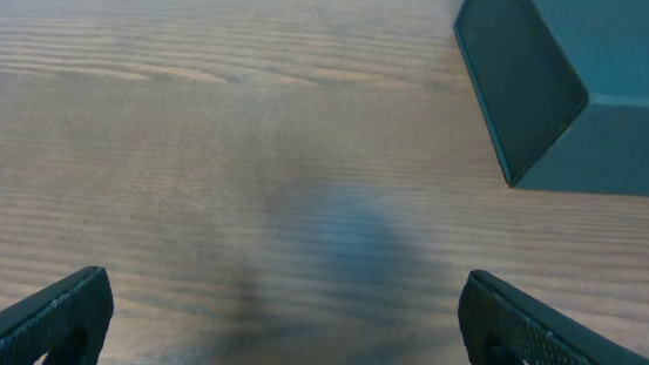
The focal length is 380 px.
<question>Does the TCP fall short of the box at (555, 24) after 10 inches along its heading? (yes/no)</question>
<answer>No</answer>
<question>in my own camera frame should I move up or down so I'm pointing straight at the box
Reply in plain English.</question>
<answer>Up, toward the box.</answer>
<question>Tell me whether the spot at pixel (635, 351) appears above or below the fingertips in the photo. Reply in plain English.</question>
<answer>The spot at pixel (635, 351) appears below the fingertips in the photo.</answer>
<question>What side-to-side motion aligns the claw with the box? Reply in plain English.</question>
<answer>6.3 inches right.</answer>
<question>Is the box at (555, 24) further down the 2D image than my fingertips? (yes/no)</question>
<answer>No.</answer>
